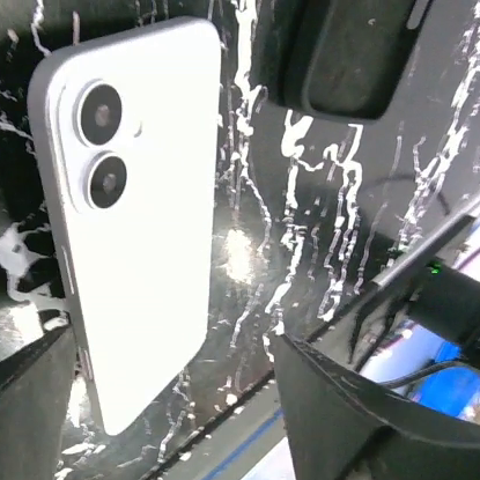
Query: if the hand moves 1 cm straight ahead, does it still fall short of the phone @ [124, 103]
Answer yes or no.
Result: Yes
Query: is it lined up with the phone within 4.1 cm or not
Answer yes or no.
Result: No
